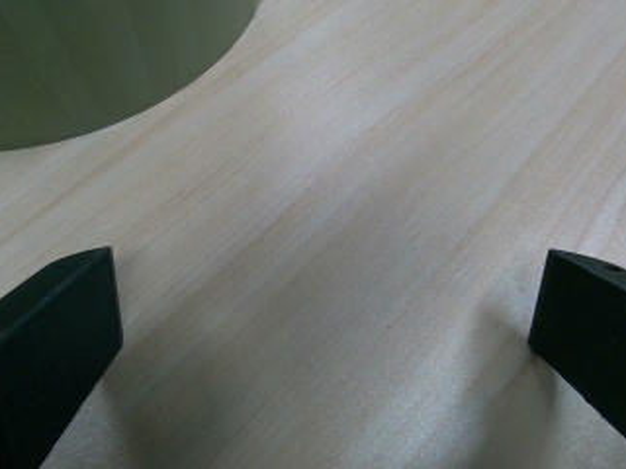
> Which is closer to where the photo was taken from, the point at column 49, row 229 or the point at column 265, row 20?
the point at column 49, row 229
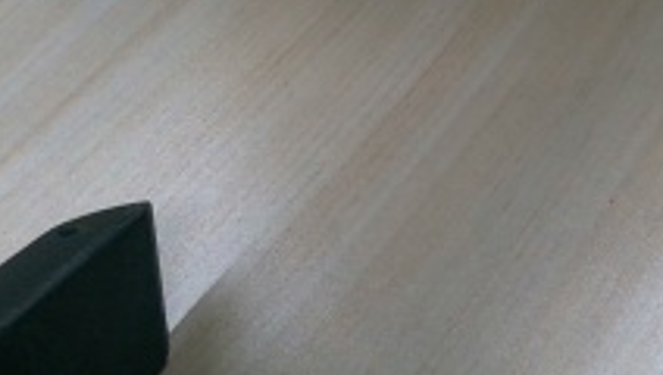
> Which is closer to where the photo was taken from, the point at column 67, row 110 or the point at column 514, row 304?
the point at column 514, row 304
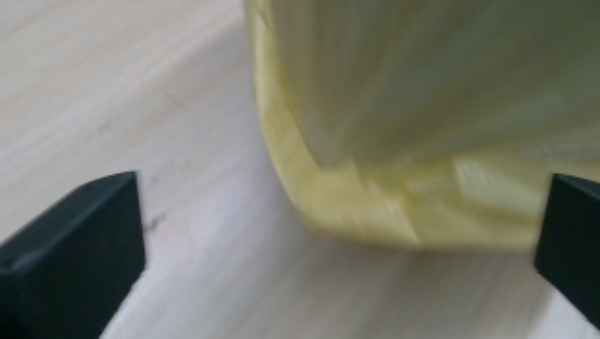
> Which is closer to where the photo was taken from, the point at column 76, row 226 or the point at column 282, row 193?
the point at column 76, row 226
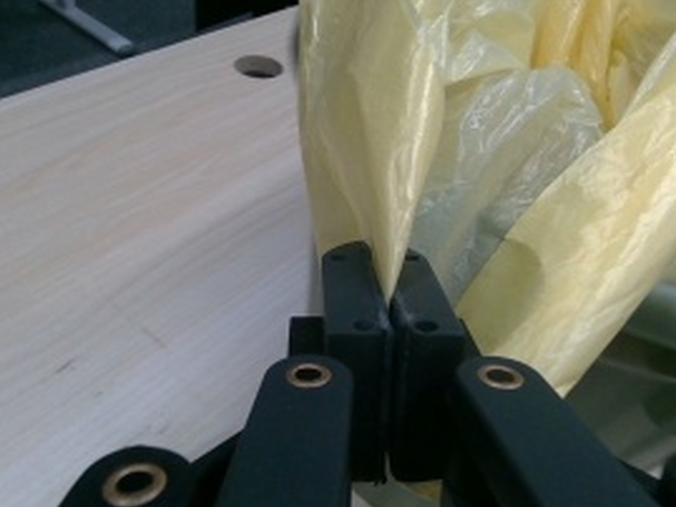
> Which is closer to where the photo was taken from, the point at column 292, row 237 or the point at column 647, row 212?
the point at column 647, row 212
